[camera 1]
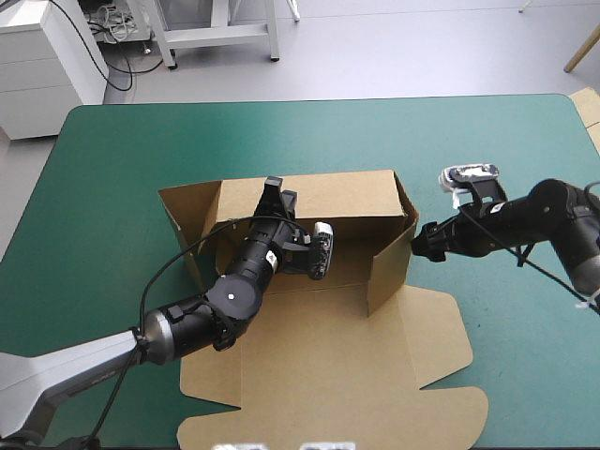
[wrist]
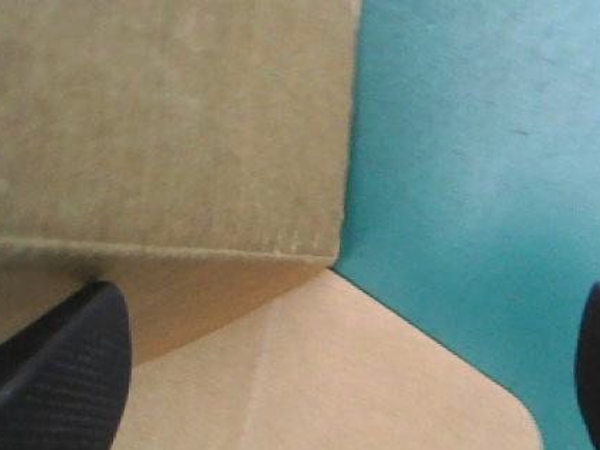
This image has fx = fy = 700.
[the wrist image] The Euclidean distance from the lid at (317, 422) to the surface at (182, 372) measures 5 cm.
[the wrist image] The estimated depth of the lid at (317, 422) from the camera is 26 cm.
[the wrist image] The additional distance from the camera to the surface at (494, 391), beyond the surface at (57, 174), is 13 cm.
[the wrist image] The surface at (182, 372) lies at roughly 27 cm from the camera.
